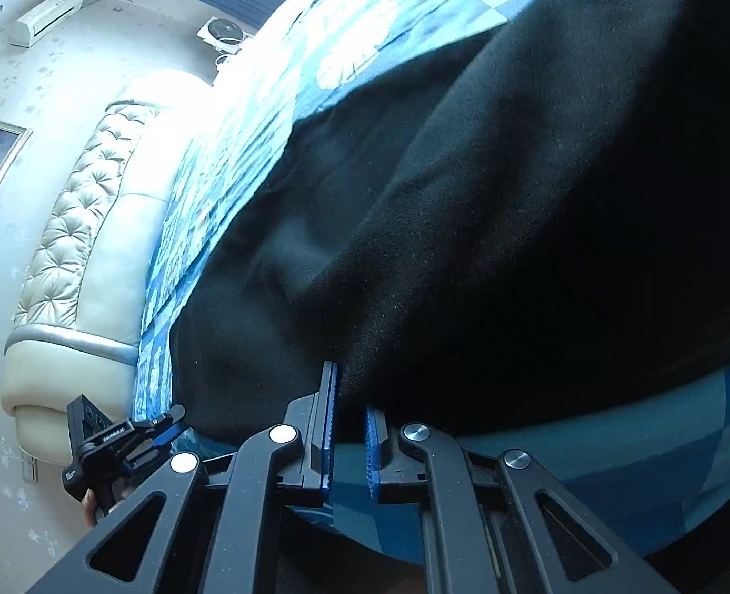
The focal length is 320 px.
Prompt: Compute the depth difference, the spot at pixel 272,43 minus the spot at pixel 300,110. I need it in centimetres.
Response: The depth gap between the spot at pixel 300,110 and the farther spot at pixel 272,43 is 34.1 centimetres.

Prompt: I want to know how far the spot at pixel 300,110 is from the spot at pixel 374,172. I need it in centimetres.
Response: The spot at pixel 374,172 lies at a distance from the spot at pixel 300,110 of about 21.9 centimetres.

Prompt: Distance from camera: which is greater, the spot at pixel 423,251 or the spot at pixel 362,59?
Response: Comparing how far the spot at pixel 423,251 and the spot at pixel 362,59 are from the camera, the farther is the spot at pixel 362,59.

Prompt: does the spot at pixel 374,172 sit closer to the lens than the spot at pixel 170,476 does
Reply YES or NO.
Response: NO.

